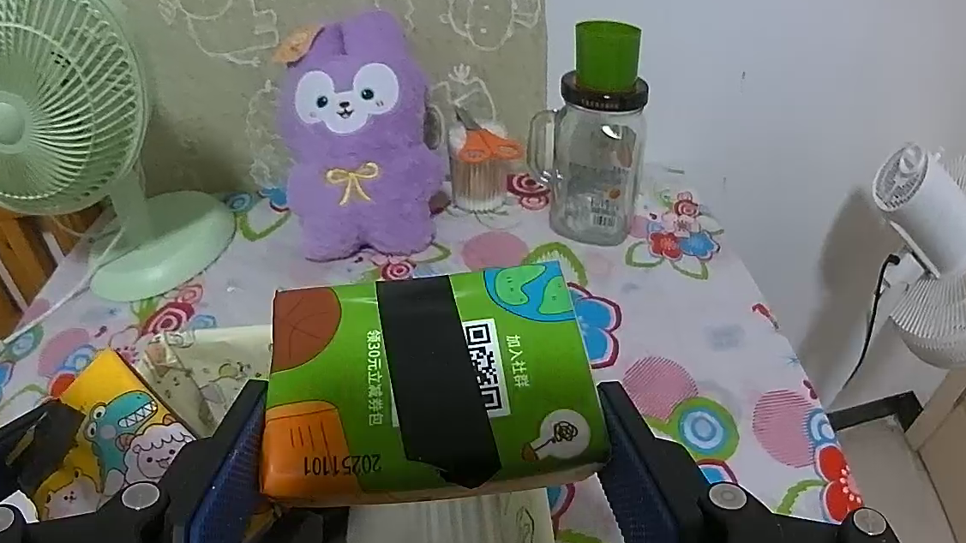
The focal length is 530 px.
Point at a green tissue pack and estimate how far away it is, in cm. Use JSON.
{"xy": [430, 378], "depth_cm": 10.7}
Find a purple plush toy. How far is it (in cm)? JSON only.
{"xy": [362, 147], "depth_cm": 42.7}
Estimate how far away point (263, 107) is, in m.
0.527
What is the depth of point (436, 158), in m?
0.464
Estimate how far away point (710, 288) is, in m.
0.395
